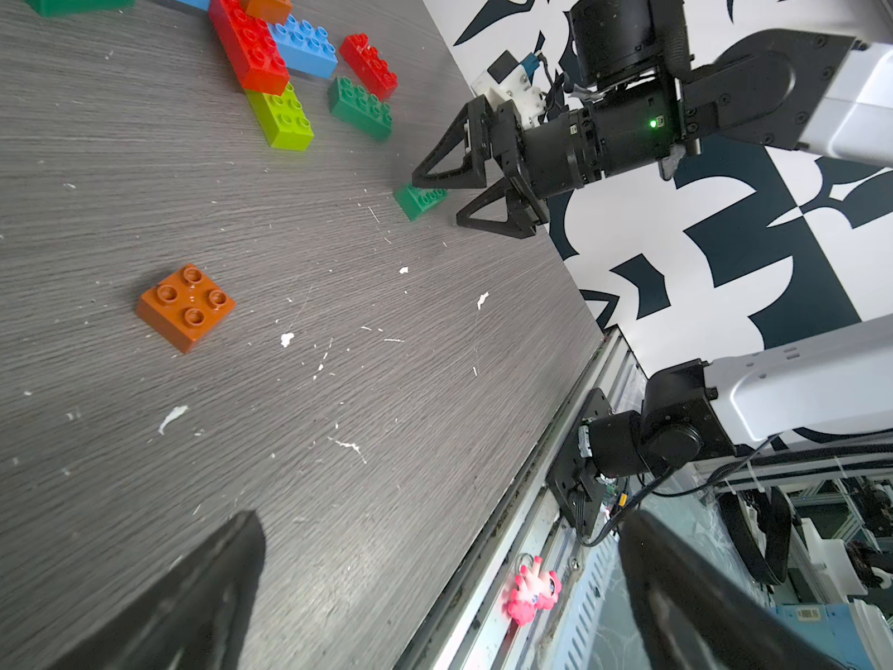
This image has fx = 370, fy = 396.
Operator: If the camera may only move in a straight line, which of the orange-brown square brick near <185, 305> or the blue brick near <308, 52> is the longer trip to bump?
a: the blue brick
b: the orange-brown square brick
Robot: a
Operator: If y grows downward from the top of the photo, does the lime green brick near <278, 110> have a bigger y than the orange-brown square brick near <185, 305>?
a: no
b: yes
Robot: a
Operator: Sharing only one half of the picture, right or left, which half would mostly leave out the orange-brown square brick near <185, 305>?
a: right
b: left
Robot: a
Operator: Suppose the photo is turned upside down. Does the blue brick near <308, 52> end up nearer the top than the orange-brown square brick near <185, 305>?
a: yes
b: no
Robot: b
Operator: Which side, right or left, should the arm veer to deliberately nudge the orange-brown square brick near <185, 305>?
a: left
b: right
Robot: a
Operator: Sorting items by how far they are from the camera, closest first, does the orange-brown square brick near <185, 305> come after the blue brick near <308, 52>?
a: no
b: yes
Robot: a
